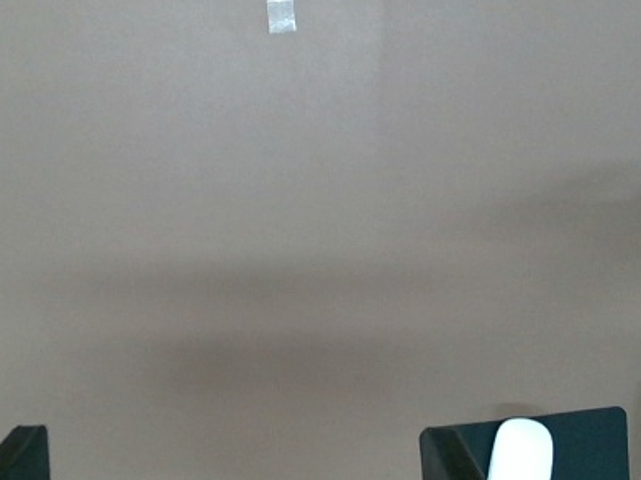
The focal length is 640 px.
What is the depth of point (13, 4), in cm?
57.4
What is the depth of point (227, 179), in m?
0.59
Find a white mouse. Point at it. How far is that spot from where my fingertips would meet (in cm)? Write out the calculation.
Where the fingertips would meet: pixel (237, 442), depth ≈ 16.4 cm
White mouse: pixel (522, 457), depth ≈ 61.3 cm
Ahead = object depth - fingertip depth = 61.3 - 16.4 = 44.9 cm
Right of the fingertips ≈ 24.8 cm
Down from the fingertips ≈ 18.6 cm
Straight-line distance = √(ahead² + right² + down²) = √(44.9² + 24.8² + 18.6²) = 54.6 cm
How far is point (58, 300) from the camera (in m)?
0.61
